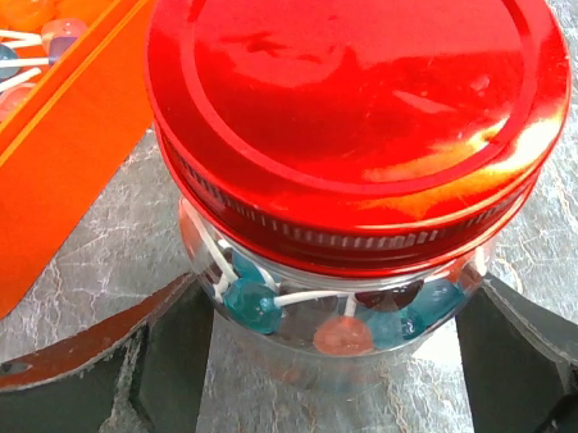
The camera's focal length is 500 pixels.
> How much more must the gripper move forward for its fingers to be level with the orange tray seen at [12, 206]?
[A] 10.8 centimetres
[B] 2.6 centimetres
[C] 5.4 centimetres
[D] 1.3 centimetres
B
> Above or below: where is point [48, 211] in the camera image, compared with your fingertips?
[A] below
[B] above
B
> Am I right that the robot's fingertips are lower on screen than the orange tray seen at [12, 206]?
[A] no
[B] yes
B
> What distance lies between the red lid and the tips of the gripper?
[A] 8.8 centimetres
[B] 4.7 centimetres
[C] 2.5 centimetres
A
